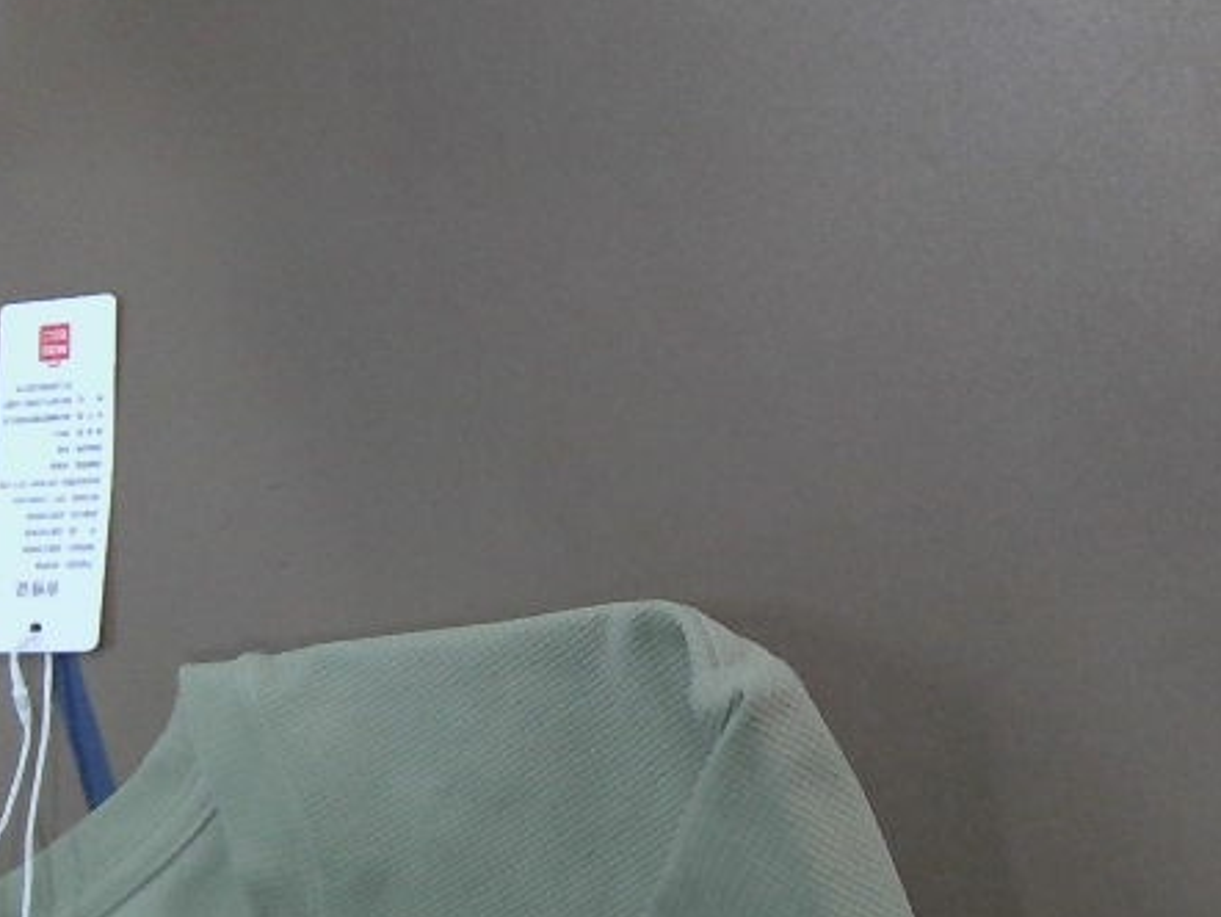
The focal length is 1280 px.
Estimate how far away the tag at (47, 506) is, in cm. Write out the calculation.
True size ≈ 9.9 cm
Opposite edges: (36, 649), (64, 299)
Size in pixels = √((64 − 36)² + (649 − 299)²) = 351 px
Distance from the camera = focal length × true size ÷ size in pixels = 1280 × 9.9 ÷ 351 = 36.1 cm
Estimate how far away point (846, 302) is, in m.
0.307
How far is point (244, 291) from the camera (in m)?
0.349
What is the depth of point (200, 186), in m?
0.356
